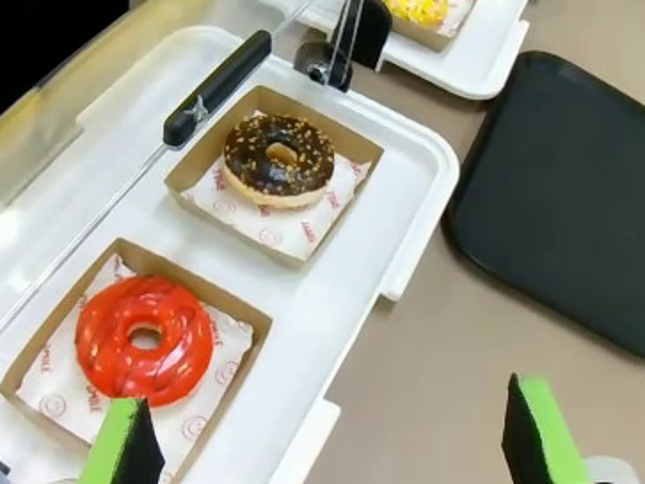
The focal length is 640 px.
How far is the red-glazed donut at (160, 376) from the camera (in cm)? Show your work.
Real size ≈ 9.1 cm
Edges: (77, 325), (210, 354)
Apparent size = √((210 - 77)² + (354 - 325)²) = 136 px
Depth = focal length × real size / apparent size = 640 × 9.1 / 136 = 42.8 cm
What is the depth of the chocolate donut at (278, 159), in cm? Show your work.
Real size ≈ 8.8 cm
Edges: (224, 161), (333, 161)
Apparent size = 333 - 224 = 109 px
Depth = focal length × real size / apparent size = 640 × 8.8 / 109 = 51.7 cm
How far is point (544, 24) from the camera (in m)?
0.77
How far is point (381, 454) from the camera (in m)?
0.42
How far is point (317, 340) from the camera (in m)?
0.46
